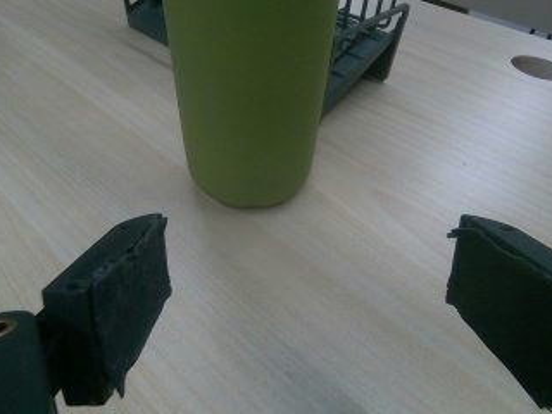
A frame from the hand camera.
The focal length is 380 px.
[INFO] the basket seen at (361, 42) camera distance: 28 centimeters
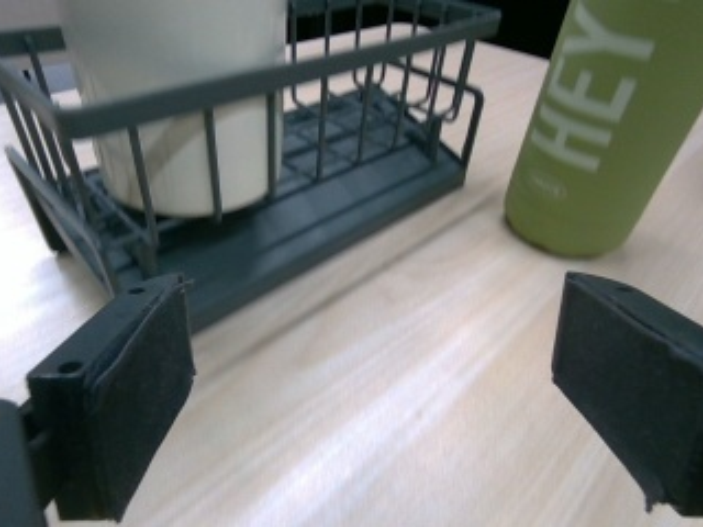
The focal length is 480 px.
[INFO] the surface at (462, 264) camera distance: 25 centimeters
